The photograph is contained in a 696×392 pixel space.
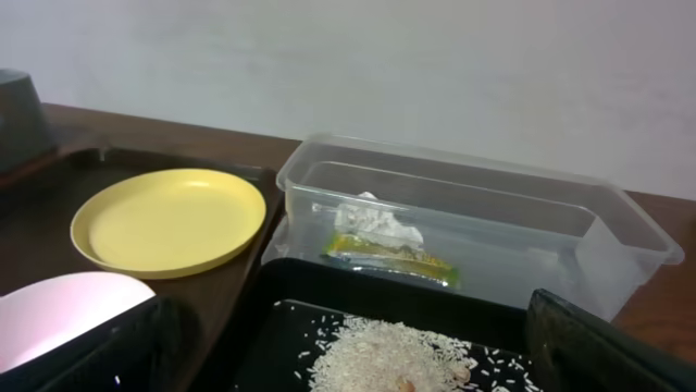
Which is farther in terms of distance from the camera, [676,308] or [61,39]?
[61,39]

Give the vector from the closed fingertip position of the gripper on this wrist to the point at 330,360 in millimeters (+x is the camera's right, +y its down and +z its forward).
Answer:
(-11, 89, 168)

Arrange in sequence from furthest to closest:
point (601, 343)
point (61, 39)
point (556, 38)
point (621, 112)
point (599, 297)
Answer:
point (61, 39) > point (621, 112) > point (556, 38) > point (599, 297) > point (601, 343)

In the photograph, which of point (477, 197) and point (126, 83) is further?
point (126, 83)

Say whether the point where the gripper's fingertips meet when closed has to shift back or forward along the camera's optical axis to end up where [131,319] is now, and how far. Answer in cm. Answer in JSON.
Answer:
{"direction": "back", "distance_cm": 1.8}

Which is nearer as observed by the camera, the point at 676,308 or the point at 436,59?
the point at 676,308

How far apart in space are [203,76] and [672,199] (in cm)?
80.3

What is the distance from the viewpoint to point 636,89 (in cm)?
51.3

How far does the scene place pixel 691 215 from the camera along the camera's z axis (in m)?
0.534

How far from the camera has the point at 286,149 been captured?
1.919ft

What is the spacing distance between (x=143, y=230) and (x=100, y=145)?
259mm

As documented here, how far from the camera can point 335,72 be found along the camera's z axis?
56.1 cm

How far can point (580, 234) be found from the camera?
0.375 m

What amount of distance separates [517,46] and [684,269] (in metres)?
0.351

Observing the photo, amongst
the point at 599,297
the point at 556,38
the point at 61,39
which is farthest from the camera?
the point at 61,39

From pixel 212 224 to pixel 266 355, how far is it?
6.71 inches

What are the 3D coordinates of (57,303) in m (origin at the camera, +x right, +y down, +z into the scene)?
(-0.198, 0.075, 0.241)

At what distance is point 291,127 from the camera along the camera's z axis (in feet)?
2.022

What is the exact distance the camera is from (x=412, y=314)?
29.2 cm

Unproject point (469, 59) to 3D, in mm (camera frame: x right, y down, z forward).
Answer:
(186, -202, 525)

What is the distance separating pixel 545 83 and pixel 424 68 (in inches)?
7.14

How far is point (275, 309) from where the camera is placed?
299mm

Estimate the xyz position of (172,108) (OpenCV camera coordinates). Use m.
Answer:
(-0.309, -0.154, 0.629)

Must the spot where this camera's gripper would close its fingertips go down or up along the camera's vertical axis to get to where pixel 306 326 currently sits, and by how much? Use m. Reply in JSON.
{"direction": "down", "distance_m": 0.073}

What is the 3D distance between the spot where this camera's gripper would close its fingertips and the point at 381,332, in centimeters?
21.1

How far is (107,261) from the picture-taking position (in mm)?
319

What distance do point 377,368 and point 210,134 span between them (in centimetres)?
49.0
